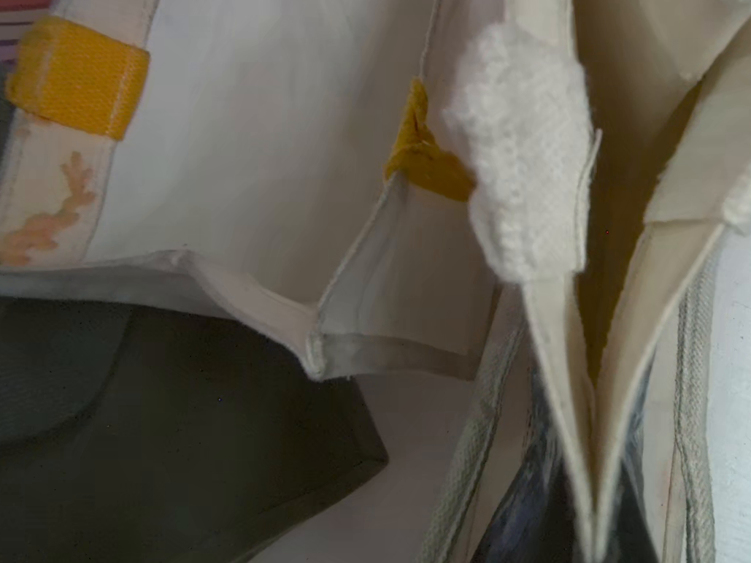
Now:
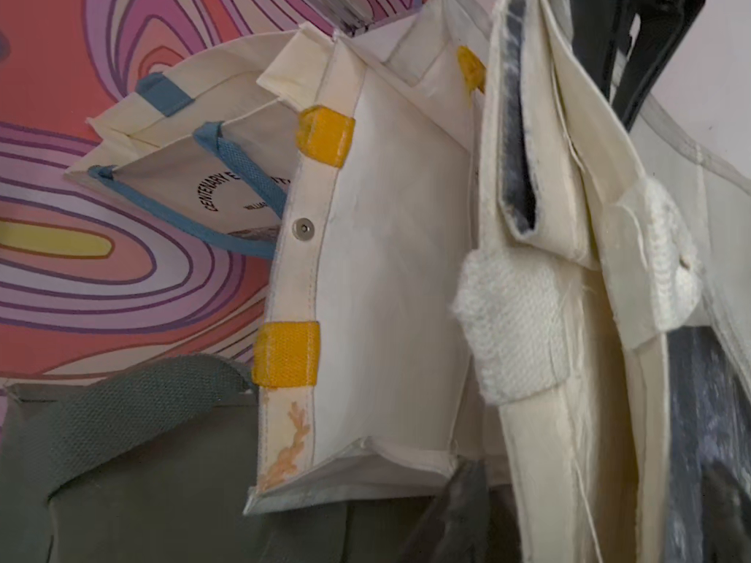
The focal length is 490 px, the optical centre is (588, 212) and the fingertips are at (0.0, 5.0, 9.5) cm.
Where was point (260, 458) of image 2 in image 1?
out of view
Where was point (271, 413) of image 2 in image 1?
[30, 156]
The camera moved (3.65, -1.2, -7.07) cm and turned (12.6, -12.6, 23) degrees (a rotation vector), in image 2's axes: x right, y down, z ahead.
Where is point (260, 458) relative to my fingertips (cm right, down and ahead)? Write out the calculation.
Match in image 1: out of view, so can't triangulate
Depth ~ 26.5 cm
Right of the camera ~ -17.8 cm
Down from the camera ~ 12.5 cm
From the fingertips = (right, down, depth) - fingertips = (-17.8, 12.5, 26.5) - (0.0, 5.0, 9.5) = (-17.8, 7.5, 17.0) cm
If I closed now, would that point be between the fingertips? no
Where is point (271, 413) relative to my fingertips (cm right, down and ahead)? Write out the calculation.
Match in image 1: (30, 156)
Lens distortion: small
Corrected for the turn = (30, 156) rotated by (-12.6, 12.6, -23) degrees = (250, 433)
Shift in x = 250 - 271 = -21 px
Pixels from centre = 250 - 588 = -338 px
Depth = (focal length * move right - pixels from centre * move ahead) / shift = (490 * 3.65 - (-338) * (-7.07)) / (-21) = (1788.5 - 2389.66) / (-21) = -601.16 / (-21) = 28.6 cm
Right of the camera ~ -18.5 cm
Down from the camera ~ 11.0 cm
From the fingertips = (right, down, depth) - fingertips = (-18.5, 11.0, 28.6) - (0.0, 5.0, 9.5) = (-18.5, 6.0, 19.1) cm
If I closed now, would that point be between the fingertips? no
